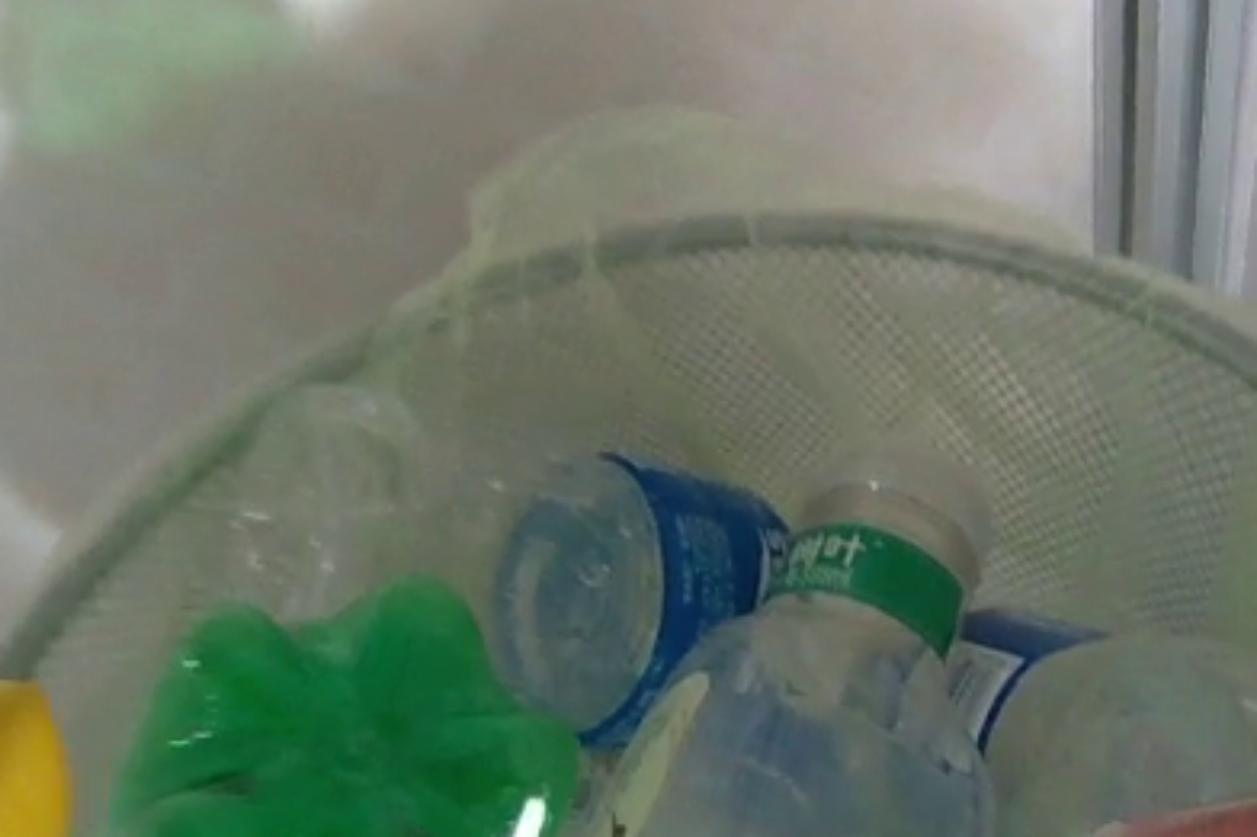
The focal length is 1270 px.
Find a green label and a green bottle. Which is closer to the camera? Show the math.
Green label: pixel (870, 566), depth ≈ 26.0 cm
Green bottle: pixel (335, 803), depth ≈ 15.1 cm
Depths: 15.1 < 26.0
Answer: green bottle
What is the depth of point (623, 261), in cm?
27.4
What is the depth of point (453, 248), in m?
0.379
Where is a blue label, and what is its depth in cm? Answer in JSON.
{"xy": [719, 533], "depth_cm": 28.1}
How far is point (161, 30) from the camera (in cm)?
30.9
